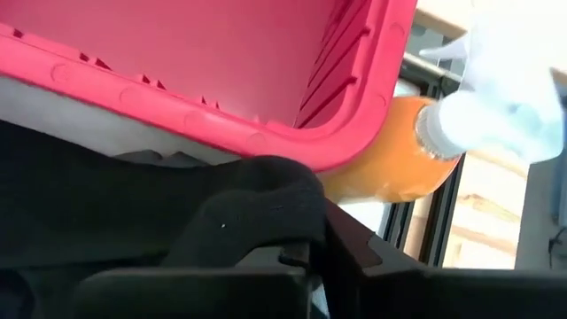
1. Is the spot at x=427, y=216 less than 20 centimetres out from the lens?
nope
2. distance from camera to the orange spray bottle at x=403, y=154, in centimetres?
18.2 centimetres
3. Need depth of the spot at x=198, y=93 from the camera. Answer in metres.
0.307 metres
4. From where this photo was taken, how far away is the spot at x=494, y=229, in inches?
14.8 inches
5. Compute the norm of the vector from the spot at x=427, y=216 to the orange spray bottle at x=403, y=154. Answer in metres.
0.217 metres
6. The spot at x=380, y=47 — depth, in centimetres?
15.4 centimetres
